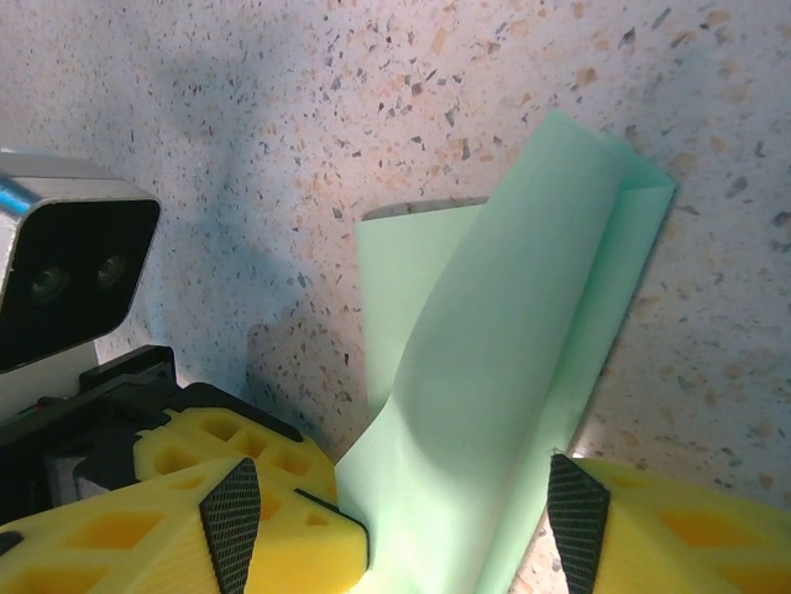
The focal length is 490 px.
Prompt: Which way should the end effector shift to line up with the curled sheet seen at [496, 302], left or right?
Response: Right.

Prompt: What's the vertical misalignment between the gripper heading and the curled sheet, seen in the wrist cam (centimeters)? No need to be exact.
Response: Up by 3 cm.

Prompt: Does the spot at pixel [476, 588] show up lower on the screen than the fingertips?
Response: Yes.

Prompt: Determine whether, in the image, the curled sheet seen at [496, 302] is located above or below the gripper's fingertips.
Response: Above.

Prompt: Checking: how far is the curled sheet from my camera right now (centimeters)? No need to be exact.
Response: ~9 cm.

